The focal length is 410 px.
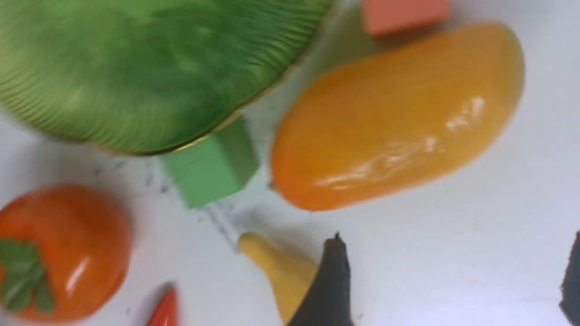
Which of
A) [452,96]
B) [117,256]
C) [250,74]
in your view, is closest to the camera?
[452,96]

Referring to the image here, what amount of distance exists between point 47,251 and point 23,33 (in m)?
0.133

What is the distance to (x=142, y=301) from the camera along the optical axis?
297 mm

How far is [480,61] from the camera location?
16.4 centimetres

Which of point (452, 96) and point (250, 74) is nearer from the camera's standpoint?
point (452, 96)

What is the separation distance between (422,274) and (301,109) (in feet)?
0.407

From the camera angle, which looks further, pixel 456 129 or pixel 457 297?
pixel 457 297

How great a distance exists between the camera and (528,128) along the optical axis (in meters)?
0.205

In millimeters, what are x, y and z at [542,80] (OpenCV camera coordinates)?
(118, -43, 199)

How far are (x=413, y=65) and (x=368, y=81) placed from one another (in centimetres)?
1.9

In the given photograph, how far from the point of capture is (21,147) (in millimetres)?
296

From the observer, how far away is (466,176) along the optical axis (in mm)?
217

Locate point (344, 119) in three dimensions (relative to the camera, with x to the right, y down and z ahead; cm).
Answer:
(1.9, -2.1, 16.9)

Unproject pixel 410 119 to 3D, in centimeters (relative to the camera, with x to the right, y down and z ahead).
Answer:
(4.4, -2.0, 16.3)

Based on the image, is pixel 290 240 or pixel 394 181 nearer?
pixel 394 181

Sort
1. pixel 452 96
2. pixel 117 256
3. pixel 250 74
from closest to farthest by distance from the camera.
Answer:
pixel 452 96 < pixel 250 74 < pixel 117 256

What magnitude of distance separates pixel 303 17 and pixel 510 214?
0.478 feet

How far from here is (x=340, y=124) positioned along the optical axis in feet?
0.557

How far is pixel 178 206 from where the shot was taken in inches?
10.64

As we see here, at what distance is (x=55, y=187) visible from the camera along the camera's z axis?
25.1 centimetres

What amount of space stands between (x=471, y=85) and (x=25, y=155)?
29.8 centimetres

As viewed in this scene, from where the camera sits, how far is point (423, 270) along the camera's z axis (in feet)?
0.770

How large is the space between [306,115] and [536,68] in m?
0.116
